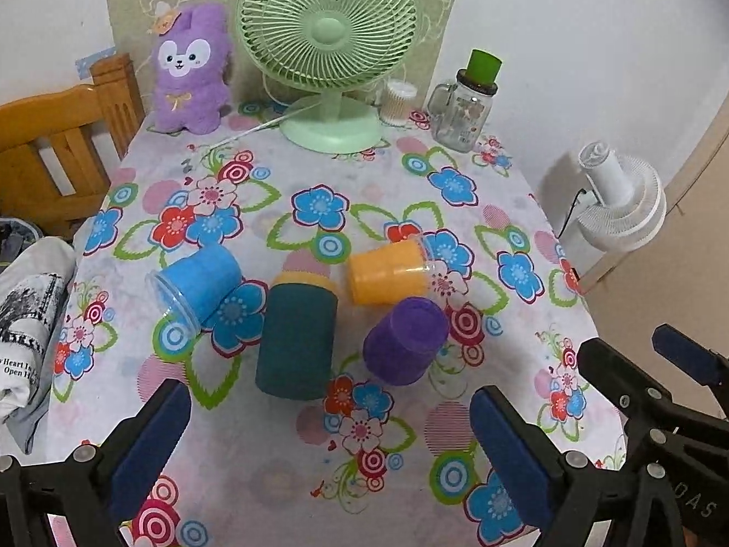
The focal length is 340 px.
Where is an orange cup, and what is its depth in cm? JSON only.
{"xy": [388, 271], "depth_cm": 32.7}
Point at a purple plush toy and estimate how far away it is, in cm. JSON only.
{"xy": [191, 67], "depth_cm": 41.5}
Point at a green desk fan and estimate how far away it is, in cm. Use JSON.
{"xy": [327, 46], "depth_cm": 31.5}
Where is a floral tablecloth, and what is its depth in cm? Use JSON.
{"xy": [302, 495], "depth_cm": 26.3}
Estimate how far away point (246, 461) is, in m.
0.27
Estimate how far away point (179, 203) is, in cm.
42.4
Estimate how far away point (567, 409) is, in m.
0.32
